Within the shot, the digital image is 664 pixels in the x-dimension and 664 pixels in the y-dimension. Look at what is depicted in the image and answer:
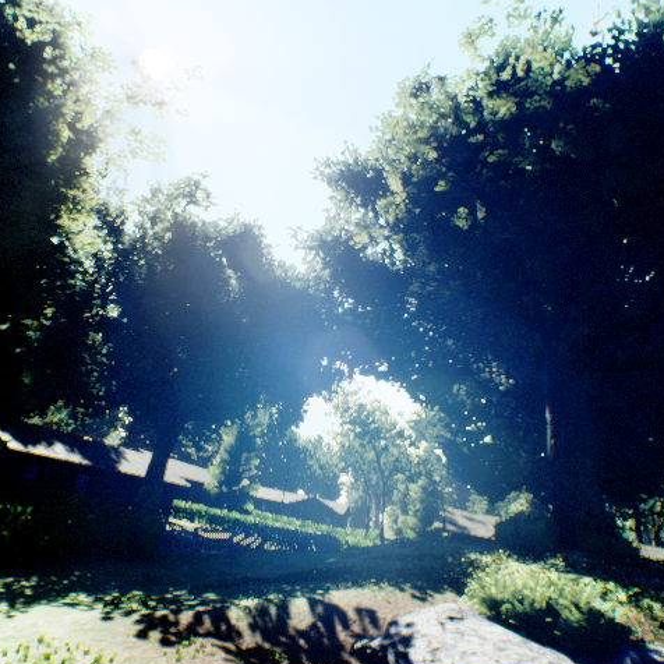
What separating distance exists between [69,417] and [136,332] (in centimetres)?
3119

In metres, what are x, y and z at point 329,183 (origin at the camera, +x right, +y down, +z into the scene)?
(-0.30, -12.08, 35.19)

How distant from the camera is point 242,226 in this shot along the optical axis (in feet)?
122

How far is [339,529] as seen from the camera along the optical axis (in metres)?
72.0

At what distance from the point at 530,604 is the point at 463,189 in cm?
2047

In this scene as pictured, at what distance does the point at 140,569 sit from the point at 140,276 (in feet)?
77.8

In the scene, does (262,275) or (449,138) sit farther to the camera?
(262,275)

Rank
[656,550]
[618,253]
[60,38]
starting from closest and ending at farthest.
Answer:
[60,38], [618,253], [656,550]

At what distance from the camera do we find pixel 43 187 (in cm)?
1336

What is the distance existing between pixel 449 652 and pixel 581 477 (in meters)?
19.2

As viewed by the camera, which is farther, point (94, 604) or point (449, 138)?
point (449, 138)

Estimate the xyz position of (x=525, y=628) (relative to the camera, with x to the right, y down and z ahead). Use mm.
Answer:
(3995, 6165, 10186)

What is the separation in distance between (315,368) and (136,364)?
14432mm

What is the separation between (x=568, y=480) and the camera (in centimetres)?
2499

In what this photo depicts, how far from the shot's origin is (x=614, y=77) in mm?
21114

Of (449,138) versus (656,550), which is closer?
(449,138)

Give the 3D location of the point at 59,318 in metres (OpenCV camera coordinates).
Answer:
(-14.38, -0.76, 22.45)

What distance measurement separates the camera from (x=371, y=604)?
1116cm

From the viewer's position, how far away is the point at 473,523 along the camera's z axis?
47.3 meters

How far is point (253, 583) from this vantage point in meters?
13.5

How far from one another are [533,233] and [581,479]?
13.1 meters

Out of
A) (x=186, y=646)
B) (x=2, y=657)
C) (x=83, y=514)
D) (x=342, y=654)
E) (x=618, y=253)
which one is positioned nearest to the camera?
(x=2, y=657)

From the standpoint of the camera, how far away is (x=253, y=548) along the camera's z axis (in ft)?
90.2
